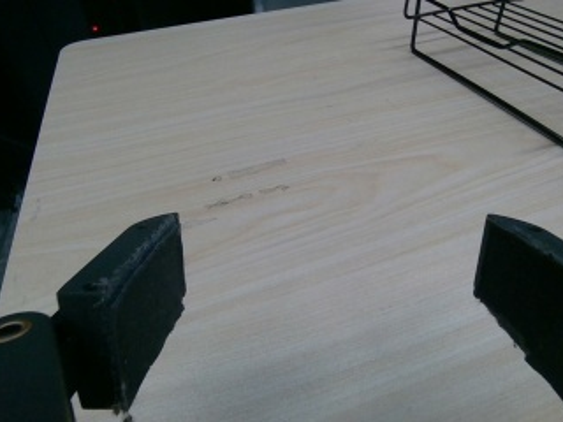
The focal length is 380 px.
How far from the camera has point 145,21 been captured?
107.0 cm

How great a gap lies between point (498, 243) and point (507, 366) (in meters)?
0.098

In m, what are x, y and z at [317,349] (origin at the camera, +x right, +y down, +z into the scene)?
(0.016, 0.061, 0.169)

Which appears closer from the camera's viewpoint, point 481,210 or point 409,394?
point 409,394

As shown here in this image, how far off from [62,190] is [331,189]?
181 mm

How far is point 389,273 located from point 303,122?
151 mm

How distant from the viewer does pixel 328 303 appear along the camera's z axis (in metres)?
0.185

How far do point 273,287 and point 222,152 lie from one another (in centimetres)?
12.4

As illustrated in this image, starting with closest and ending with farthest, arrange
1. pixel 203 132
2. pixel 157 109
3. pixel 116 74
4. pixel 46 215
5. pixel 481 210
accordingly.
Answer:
pixel 481 210 → pixel 46 215 → pixel 203 132 → pixel 157 109 → pixel 116 74

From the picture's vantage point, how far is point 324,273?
19.7 cm

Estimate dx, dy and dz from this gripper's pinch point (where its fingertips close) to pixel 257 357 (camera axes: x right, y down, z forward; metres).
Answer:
(-0.025, 0.057, 0.056)

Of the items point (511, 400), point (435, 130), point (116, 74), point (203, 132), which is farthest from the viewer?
point (116, 74)

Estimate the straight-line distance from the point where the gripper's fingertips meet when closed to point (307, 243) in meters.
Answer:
0.100

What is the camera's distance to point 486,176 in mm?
239

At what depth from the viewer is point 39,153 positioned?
11.67 inches

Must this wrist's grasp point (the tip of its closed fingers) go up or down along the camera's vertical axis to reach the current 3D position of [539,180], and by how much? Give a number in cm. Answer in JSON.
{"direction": "up", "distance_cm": 2.7}

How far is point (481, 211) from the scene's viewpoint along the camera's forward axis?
21.7 cm

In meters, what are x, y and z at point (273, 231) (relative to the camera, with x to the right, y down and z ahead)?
(-0.004, 0.012, 0.221)

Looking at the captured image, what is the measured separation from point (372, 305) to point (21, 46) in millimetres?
1237

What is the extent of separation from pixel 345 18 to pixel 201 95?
222 millimetres

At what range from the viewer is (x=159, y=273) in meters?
0.084

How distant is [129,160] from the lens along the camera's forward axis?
280mm

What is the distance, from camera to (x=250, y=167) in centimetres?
26.4

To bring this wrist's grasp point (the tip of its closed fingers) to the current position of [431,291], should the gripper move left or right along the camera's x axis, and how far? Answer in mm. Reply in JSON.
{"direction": "right", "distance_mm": 59}

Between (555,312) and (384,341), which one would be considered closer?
(555,312)

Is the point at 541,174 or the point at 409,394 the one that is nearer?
the point at 409,394

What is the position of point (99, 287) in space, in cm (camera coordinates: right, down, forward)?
(-3.1, 1.3, 6.6)
